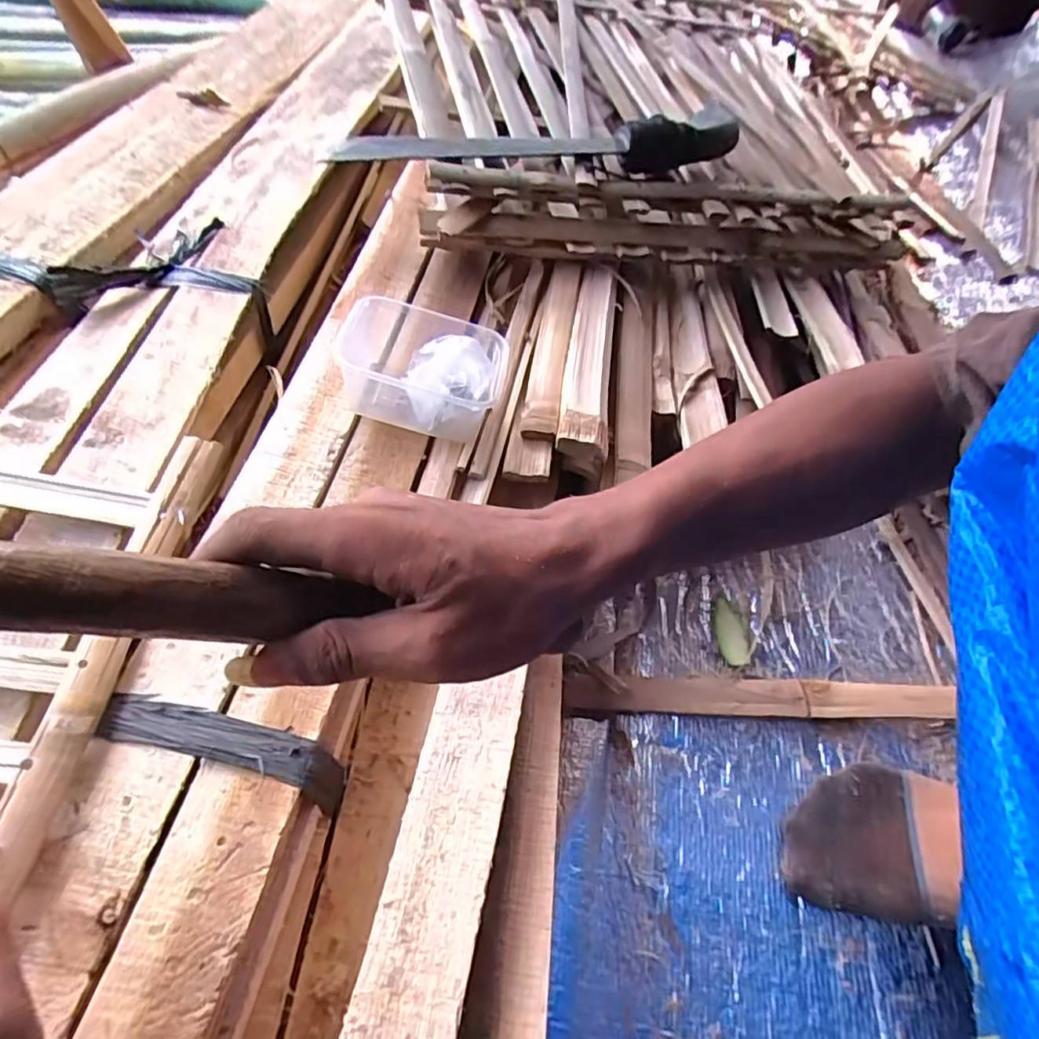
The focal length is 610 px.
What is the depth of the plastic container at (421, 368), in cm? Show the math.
Edges: (335, 344), (499, 392)
True size ≈ 11.6 cm
Size in pixels = √((499 − 335)² + (392 − 344)²) = 171 px
Depth = focal length × true size ÷ size in pixels = 610 × 11.6 ÷ 171 = 41.4 cm
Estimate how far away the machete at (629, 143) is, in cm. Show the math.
Edges: (327, 161), (738, 124)
True size ≈ 36.4 cm
Size in pixels = √((738 − 327)² + (161 − 124)²) = 413 px
Depth = focal length × true size ÷ size in pixels = 610 × 36.4 ÷ 413 = 53.8 cm
